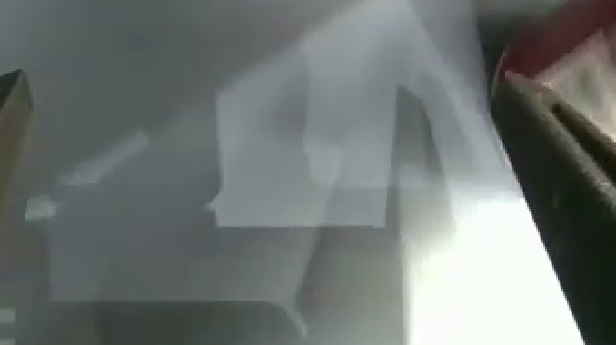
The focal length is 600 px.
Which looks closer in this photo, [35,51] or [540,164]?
[540,164]

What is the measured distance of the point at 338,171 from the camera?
0.503 ft

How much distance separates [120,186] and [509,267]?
98 millimetres

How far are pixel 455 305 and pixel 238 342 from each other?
53mm

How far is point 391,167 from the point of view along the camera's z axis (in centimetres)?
15.6

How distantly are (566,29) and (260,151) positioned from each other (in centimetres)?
7.5

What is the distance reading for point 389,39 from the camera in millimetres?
166

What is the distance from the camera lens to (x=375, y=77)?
16.2 centimetres

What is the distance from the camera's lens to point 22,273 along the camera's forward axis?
132 mm

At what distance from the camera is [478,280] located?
15.5cm

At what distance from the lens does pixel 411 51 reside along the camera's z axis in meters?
0.166

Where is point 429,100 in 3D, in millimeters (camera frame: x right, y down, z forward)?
(32, -19, 164)

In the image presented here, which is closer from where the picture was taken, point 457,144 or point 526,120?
point 526,120

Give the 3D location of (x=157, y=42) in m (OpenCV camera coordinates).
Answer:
(-0.040, -0.034, 0.152)

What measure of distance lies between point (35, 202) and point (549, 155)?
111mm

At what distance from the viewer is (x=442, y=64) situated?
16.8 cm

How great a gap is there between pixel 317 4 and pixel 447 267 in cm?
7.7

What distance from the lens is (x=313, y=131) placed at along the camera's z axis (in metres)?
0.154

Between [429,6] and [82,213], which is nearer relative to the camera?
[82,213]

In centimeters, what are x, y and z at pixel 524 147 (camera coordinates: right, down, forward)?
(4.1, -0.5, 12.1)

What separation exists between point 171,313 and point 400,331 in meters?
0.054
